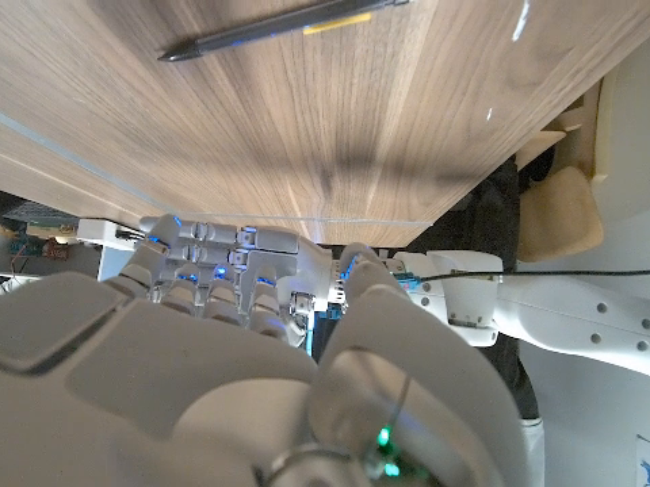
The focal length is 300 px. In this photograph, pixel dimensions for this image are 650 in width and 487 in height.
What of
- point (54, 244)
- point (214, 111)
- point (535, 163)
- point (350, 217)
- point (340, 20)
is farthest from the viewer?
point (54, 244)

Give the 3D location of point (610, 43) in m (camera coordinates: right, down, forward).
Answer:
(0.142, -0.093, 0.177)

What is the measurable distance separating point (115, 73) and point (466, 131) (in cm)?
26.1

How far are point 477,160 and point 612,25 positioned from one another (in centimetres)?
13.7

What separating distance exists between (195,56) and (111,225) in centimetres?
56.9

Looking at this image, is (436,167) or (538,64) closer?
(538,64)

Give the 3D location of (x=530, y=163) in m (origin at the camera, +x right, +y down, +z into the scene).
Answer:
(0.654, -0.240, 1.087)

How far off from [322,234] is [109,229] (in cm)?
45.2

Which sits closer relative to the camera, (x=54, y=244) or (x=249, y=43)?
(x=249, y=43)

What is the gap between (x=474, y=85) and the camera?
20.5cm

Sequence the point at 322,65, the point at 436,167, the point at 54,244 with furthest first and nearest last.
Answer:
the point at 54,244 → the point at 436,167 → the point at 322,65

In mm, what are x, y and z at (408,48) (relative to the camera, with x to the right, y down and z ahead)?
(44, -99, 176)

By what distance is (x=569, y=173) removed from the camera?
0.910 metres

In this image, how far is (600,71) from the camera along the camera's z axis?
195 millimetres

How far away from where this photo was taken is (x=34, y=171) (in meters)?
0.358

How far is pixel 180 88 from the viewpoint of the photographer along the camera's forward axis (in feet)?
0.672

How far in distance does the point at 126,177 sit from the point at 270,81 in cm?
28.8

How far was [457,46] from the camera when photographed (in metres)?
0.176

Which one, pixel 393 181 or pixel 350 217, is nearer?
pixel 393 181

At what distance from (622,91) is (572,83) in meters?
0.856

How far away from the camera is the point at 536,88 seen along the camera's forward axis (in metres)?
0.208

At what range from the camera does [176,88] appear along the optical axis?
0.205m

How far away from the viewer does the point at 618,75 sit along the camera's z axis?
0.813 m
